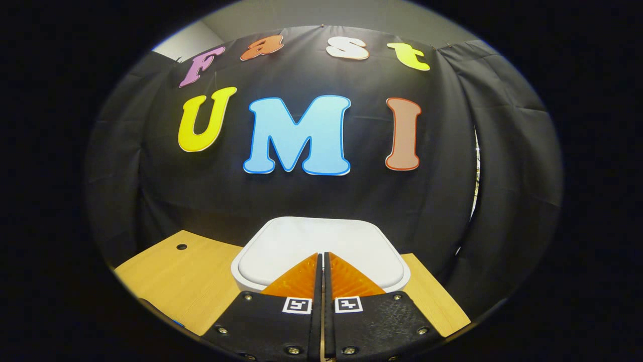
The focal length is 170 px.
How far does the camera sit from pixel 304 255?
0.175 metres

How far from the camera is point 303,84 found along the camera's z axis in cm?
46.0

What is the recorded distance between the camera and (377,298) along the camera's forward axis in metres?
0.064

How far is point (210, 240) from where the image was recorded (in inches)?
22.30

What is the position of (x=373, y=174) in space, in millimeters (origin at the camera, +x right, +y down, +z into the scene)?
(175, -47, 527)

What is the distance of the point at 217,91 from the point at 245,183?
1.559 feet

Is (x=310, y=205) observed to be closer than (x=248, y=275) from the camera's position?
No

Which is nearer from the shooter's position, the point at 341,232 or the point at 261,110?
the point at 341,232

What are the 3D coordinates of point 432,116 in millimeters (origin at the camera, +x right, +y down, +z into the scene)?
(455, -331, 489)

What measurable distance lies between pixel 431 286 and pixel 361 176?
1.705 ft

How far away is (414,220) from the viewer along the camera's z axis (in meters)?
0.591

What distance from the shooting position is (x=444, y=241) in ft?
1.815

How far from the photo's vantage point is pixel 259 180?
51.2cm

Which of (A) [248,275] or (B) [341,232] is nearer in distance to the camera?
(A) [248,275]

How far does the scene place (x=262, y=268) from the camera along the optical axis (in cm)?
13.8

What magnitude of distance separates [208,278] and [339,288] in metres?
0.467

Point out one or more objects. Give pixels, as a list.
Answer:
- wooden table [186, 274]

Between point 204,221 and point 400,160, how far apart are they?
854 millimetres
